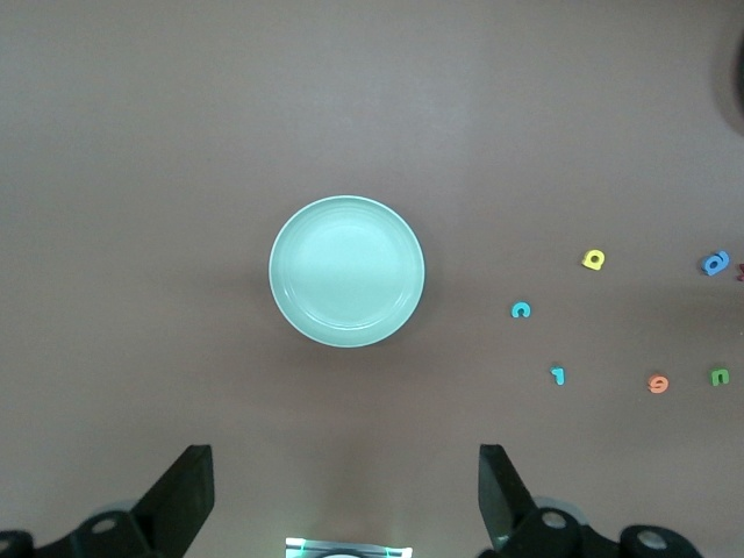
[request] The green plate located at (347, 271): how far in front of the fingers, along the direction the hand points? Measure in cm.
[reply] About 43.7 centimetres.
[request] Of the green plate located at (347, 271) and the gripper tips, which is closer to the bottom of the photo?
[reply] The gripper tips are nearer the bottom of the photo than the green plate located at (347, 271).
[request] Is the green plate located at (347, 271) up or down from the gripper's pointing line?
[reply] It's up.
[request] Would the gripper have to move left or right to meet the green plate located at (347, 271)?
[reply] The answer is left.
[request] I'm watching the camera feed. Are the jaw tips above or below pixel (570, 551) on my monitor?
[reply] In the picture, the jaw tips are above pixel (570, 551).
